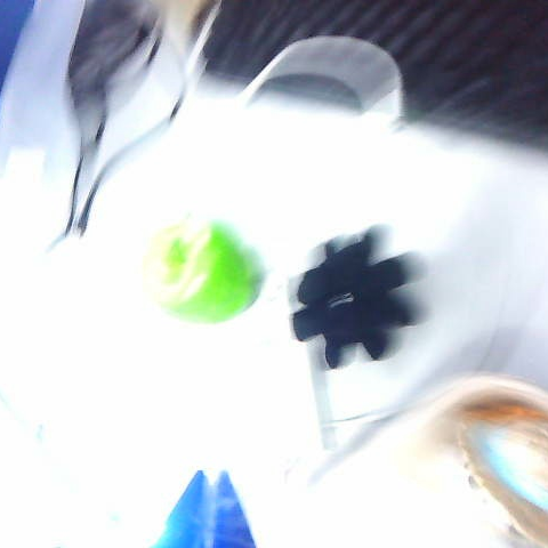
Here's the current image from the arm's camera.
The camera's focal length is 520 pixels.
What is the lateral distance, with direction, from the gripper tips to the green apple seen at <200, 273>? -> left: 32 millimetres
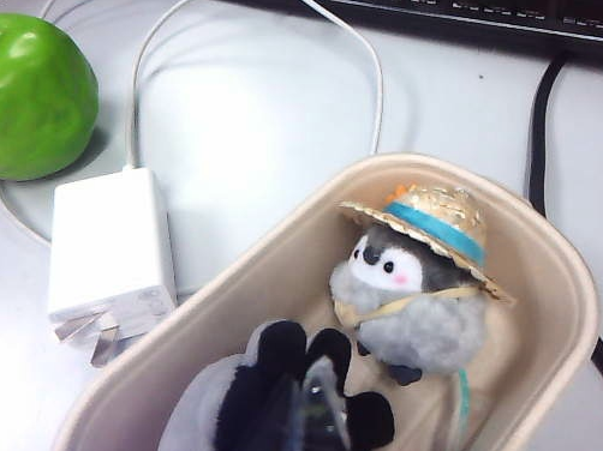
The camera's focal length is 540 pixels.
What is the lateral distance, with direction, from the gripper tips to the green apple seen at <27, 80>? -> left: 140 millimetres
